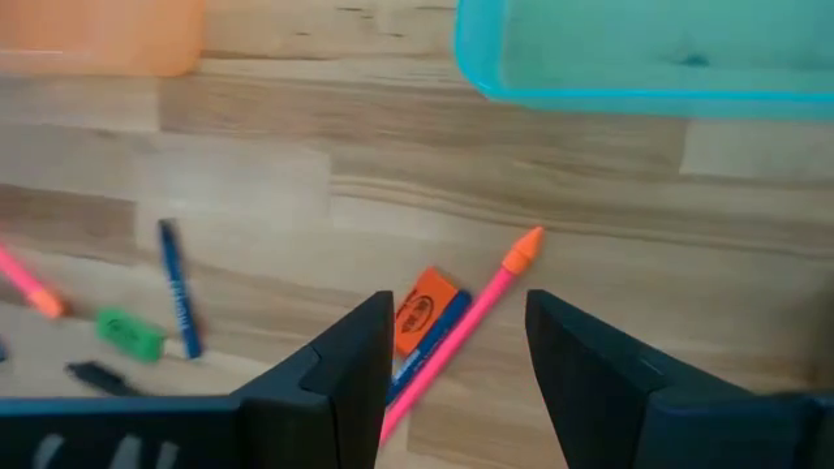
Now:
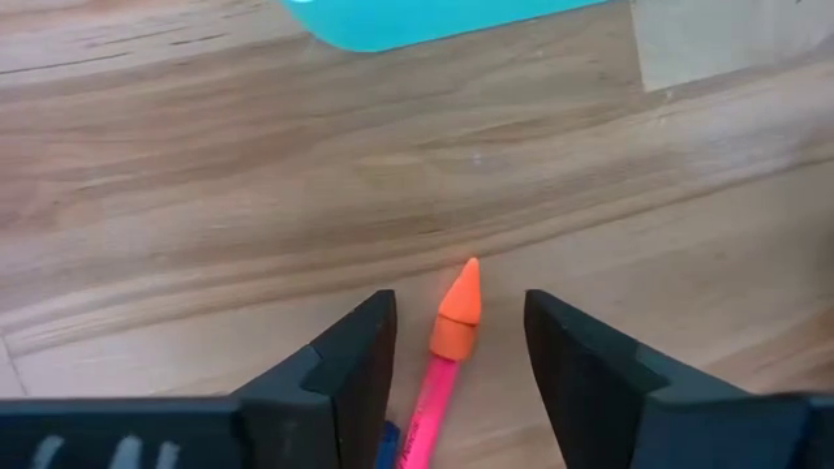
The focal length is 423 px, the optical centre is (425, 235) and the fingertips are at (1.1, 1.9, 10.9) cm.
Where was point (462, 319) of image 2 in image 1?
[524, 254]
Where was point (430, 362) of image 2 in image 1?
[499, 270]
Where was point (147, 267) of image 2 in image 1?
[399, 176]
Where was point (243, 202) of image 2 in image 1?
[446, 161]
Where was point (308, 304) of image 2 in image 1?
[455, 220]
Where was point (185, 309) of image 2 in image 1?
[408, 201]
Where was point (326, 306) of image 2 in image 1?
[463, 224]
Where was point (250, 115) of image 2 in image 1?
[461, 122]
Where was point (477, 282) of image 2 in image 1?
[538, 239]
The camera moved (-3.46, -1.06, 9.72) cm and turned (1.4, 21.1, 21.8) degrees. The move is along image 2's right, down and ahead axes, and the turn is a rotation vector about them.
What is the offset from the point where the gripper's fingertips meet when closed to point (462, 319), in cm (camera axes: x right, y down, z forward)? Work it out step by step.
Same point in image 1: (524, 254)
Lens distortion: small
With the camera's turn undone = (524, 254) rotated by (-1.4, -21.1, -21.8) degrees = (372, 256)
Parallax in x = 372 - 462 = -90 px
Pixels from centre = 372 - 425 = -53 px
Depth = (focal length * move right - pixels from centre * move ahead) / parallax = (423 * (-3.46) - (-53) * 9.72) / (-90) = (-1463.58 - (-515.16)) / (-90) = -948.42 / (-90) = 10.5 cm
Right of the camera = (x - centre x) * depth / focal length = (462 - 425) * 10.5 / 423 = 0.9 cm
Down from the camera = (y - centre y) * depth / focal length = (319 - 235) * 10.5 / 423 = 2.1 cm
From the fingertips = (right, down, depth) - fingertips = (0.9, 2.1, 10.5) - (1.1, 1.9, 10.9) = (-0.2, 0.2, -0.4) cm
Between the fingers? yes
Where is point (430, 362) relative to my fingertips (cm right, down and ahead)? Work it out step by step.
Same point in image 1: (499, 270)
Lens distortion: small
With the camera's turn undone = (499, 270) rotated by (-1.4, -21.1, -21.8) degrees = (355, 280)
Parallax in y = 280 - 362 = -82 px
Pixels from centre = 280 - 235 = 45 px
Depth = (focal length * move down - pixels from centre * move ahead) / parallax = (423 * (-1.06) - 45 * 9.72) / (-82) = (-448.38 - 437.4) / (-82) = -885.78 / (-82) = 10.8 cm
Right of the camera = (x - centre x) * depth / focal length = (430 - 425) * 10.8 / 423 = 0.1 cm
Down from the camera = (y - centre y) * depth / focal length = (362 - 235) * 10.8 / 423 = 3.2 cm
From the fingertips = (right, down, depth) - fingertips = (0.1, 3.2, 10.8) - (1.1, 1.9, 10.9) = (-1.0, 1.3, -0.1) cm
Between the fingers? maybe
